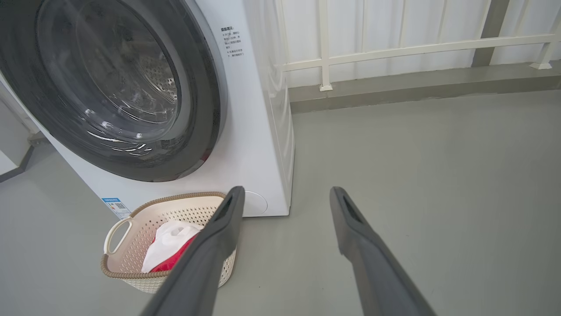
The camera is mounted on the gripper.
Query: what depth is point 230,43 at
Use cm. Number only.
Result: 38.1
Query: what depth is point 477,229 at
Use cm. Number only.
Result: 55.5
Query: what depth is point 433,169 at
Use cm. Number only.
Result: 75.5
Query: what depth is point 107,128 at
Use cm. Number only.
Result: 54.1
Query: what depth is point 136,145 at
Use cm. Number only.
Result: 54.3
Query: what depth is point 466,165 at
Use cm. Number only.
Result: 73.9
